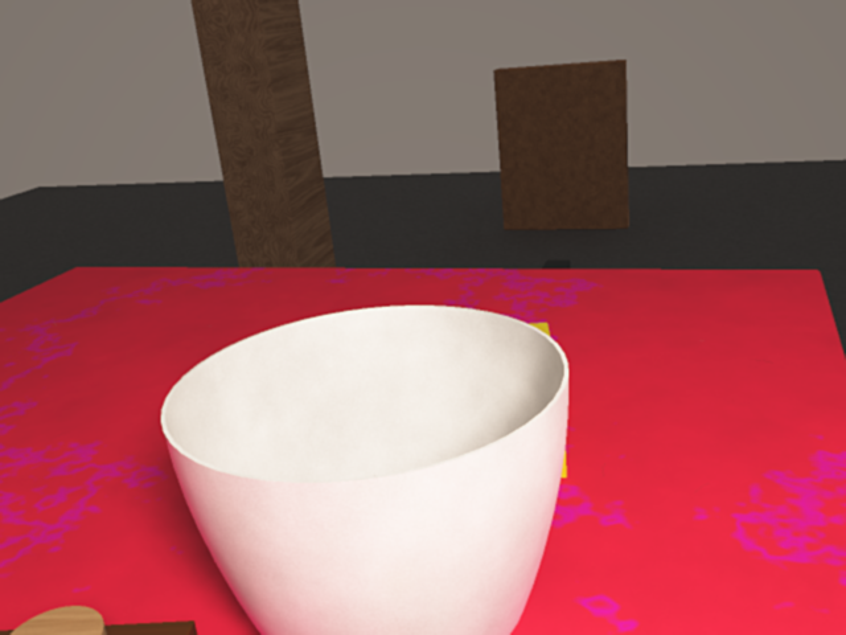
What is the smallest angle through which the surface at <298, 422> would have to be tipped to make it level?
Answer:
approx. 78 degrees
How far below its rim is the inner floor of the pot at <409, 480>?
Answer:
approx. 94 mm
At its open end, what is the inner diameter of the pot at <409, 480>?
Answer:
approx. 144 mm
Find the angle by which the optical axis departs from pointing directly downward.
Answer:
approx. 70 degrees
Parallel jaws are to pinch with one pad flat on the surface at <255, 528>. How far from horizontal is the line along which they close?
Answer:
approx. 6 degrees
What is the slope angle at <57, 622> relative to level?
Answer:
approx. 0 degrees
